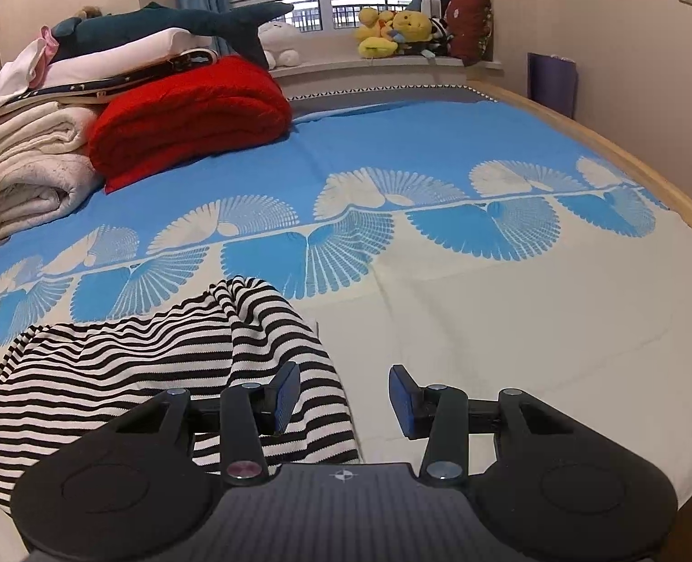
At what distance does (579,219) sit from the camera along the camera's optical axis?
1.584 ft

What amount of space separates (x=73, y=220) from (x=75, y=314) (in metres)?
0.455

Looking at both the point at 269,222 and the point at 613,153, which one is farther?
the point at 613,153

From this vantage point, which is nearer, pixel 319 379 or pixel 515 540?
pixel 515 540

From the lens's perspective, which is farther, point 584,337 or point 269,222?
point 269,222

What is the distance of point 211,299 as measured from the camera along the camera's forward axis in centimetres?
34.7

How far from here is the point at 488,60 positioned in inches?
47.44

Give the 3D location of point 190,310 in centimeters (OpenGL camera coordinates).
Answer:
(-16.8, -3.1, -34.2)

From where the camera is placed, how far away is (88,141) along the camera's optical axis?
71.2 centimetres

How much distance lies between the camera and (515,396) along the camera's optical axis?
0.083 metres

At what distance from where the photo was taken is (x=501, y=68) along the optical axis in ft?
3.986

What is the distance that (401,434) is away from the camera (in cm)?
26.4

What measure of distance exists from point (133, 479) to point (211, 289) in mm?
322

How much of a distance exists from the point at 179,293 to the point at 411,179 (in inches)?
17.44

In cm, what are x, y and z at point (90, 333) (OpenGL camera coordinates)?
(-32.4, -6.4, -34.0)

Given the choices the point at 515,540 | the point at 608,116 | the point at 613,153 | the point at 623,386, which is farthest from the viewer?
the point at 608,116

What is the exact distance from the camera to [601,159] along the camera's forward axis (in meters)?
0.659

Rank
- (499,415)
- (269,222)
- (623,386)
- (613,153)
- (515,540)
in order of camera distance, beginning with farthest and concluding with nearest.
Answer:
(613,153) > (269,222) > (623,386) > (499,415) > (515,540)

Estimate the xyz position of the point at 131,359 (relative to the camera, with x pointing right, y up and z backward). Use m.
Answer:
(-0.206, -0.074, -0.274)

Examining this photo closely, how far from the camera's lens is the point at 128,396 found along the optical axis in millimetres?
251

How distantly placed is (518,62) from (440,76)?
36.9 cm

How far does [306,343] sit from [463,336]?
16.3 cm

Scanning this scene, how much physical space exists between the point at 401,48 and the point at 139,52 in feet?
3.444
